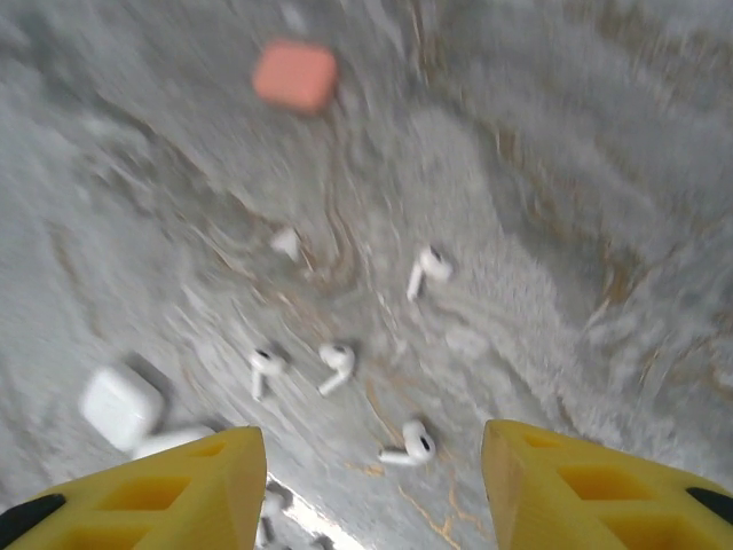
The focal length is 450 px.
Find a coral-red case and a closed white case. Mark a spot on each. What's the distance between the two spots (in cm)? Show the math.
Coral-red case: pixel (294, 75), depth: about 30.3 cm
Closed white case: pixel (118, 403), depth: about 29.2 cm
Difference in the image plane: about 24.8 cm
Depth difference = 30.3 - 29.2 = 1.1 cm
Total distance = sqrt(difference in the image plane^2 + depth difference^2) = sqrt(24.8^2 + 1.1^2) = 24.8 cm
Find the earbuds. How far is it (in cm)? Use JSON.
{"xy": [426, 267], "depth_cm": 26.5}
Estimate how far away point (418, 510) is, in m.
0.241
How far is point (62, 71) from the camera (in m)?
0.412
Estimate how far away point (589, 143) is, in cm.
25.2
